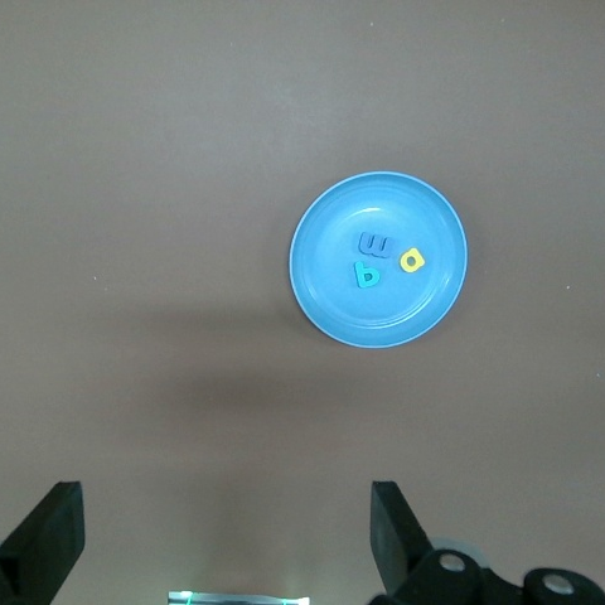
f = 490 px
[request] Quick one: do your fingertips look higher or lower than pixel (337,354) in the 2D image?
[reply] Lower.
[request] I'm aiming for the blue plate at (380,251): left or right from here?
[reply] Right.
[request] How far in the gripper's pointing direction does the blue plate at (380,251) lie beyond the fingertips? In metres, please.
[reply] 0.40 metres.
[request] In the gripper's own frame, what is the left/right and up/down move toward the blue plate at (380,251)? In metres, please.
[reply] 0.15 metres right, 0.09 metres up.
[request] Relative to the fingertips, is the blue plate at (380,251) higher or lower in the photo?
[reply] Higher.
